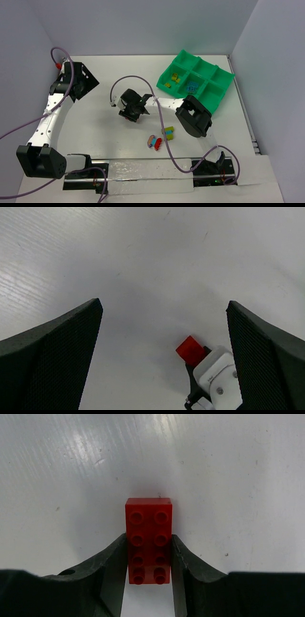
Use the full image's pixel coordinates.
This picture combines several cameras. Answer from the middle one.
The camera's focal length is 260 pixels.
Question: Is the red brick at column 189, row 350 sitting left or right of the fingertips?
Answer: Right

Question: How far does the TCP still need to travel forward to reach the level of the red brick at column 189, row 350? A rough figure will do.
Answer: 7 cm

